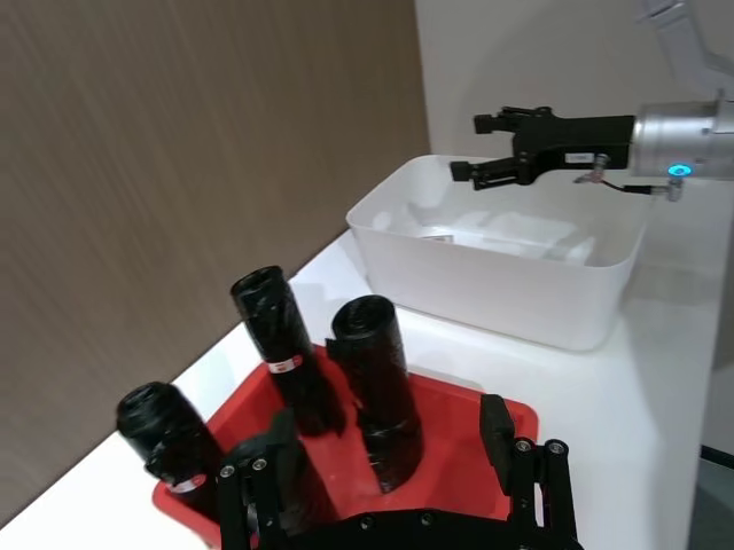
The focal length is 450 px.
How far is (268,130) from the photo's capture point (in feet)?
1.85

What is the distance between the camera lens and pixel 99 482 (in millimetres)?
439

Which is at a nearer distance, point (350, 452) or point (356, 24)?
point (350, 452)

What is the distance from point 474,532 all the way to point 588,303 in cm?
30.7

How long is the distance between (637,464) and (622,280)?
14.7cm

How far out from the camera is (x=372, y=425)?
1.134ft

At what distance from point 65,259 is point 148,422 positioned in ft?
0.72

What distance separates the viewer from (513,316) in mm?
453

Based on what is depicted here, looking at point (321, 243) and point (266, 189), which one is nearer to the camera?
point (266, 189)

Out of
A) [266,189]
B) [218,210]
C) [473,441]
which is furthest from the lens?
[266,189]

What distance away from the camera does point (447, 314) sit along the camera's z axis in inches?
20.07

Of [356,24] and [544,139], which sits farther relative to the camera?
[356,24]

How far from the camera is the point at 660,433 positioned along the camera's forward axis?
0.36 m

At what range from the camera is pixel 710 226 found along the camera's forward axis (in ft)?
1.83

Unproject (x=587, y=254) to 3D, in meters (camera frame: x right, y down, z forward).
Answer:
(0.272, -0.017, 0.560)

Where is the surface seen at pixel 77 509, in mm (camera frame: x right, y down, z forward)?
(-274, 226, 420)

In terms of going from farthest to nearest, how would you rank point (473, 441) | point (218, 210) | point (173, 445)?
point (218, 210)
point (473, 441)
point (173, 445)

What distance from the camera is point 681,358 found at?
41.5 cm

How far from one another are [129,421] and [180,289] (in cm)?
25.6

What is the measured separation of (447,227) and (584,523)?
417 mm

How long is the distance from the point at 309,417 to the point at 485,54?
0.62 metres

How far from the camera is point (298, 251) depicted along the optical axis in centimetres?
66.0

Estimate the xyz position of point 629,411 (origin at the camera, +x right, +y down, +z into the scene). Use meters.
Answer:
(0.222, 0.122, 0.383)
